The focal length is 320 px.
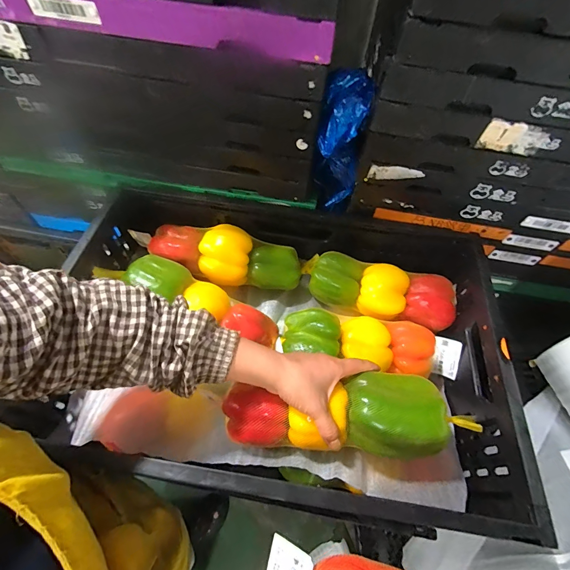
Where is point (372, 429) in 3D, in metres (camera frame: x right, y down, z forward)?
(0.099, 0.164, 0.357)

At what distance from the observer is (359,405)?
36.5 centimetres

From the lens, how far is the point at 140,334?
301 mm

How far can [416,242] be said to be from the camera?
1.723 ft

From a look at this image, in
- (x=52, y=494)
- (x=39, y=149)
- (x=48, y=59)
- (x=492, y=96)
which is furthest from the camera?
(x=39, y=149)

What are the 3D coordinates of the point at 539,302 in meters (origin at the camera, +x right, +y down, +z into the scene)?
(0.497, 0.034, 0.618)

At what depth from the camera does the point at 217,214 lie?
536mm

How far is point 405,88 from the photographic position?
35.6cm

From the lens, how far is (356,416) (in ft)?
1.194

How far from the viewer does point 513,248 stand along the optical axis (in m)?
0.533

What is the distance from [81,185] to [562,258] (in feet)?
2.770

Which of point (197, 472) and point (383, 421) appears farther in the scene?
point (383, 421)

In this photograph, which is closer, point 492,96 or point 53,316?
point 53,316

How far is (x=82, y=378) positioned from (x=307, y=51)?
1.341 feet

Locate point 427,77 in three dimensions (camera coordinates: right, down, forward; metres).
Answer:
(0.157, -0.227, 0.346)

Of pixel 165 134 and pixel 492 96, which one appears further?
pixel 165 134

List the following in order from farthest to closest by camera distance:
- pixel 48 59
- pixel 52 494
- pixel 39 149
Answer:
pixel 39 149 > pixel 48 59 > pixel 52 494

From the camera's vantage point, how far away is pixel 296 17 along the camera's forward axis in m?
0.317

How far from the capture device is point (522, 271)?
601 mm

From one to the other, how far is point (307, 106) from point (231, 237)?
21.8 centimetres

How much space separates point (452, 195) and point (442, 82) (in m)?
0.163

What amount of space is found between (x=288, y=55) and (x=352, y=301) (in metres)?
0.352

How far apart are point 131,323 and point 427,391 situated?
1.093 feet
